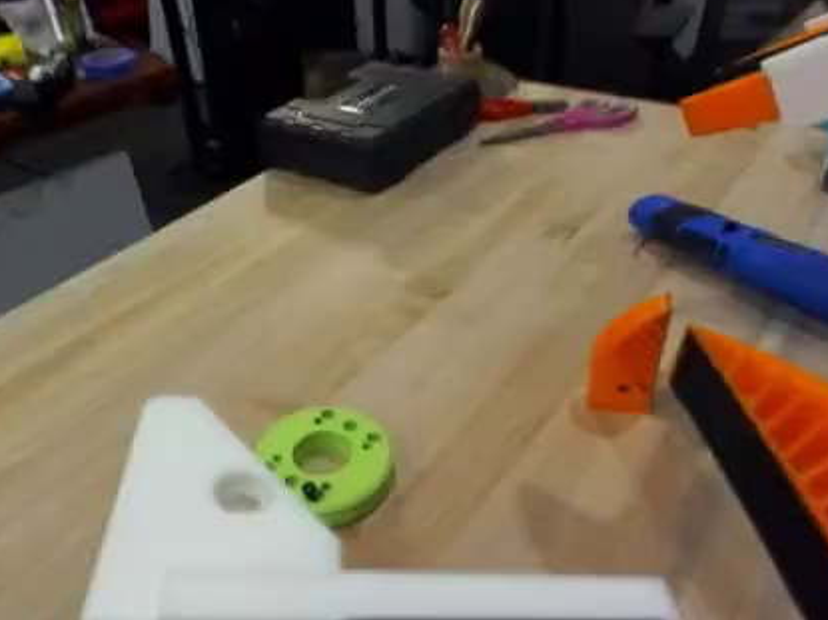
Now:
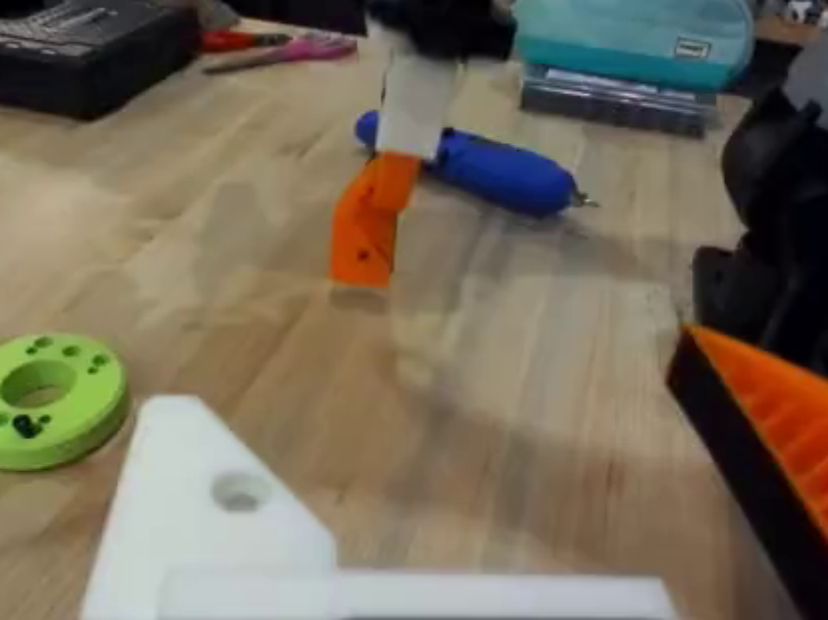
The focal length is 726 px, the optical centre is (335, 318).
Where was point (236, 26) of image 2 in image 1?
[514, 92]
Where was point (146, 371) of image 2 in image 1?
[410, 452]
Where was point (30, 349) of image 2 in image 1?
[318, 420]
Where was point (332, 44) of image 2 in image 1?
[610, 112]
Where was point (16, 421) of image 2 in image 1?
[305, 486]
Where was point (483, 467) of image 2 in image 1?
[734, 603]
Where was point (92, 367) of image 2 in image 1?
[366, 443]
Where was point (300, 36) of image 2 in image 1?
[578, 103]
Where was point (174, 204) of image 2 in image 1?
[444, 283]
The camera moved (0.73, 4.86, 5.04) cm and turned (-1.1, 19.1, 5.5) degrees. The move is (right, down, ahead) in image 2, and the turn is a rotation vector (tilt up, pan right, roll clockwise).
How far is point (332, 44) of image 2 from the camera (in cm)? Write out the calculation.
Match in image 1: (610, 112)
Lens distortion: small
Corrected for the turn = (610, 112) rotated by (1.1, -19.1, -5.5) degrees = (337, 97)
Disparity in y = 97 − 44 = 53 px
Pixels from centre = 97 − 318 = -221 px
Depth = (focal length × move down − pixels from centre × move ahead) / disparity = (726 × 4.86 − (-221) × 5.04) / 53 = (3528.36 − (-1113.84)) / 53 = 4642.2 / 53 = 87.6 cm
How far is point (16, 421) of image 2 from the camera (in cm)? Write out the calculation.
Match in image 1: (305, 486)
Lens distortion: small
Corrected for the turn = (305, 486) rotated by (1.1, -19.1, -5.5) degrees = (68, 497)
Disparity in y = 497 − 421 = 76 px
Pixels from centre = 497 − 318 = 179 px
Depth = (focal length × move down − pixels from centre × move ahead) / disparity = (726 × 4.86 − 179 × 5.04) / 76 = (3528.36 − 902.16) / 76 = 2626.2 / 76 = 34.6 cm
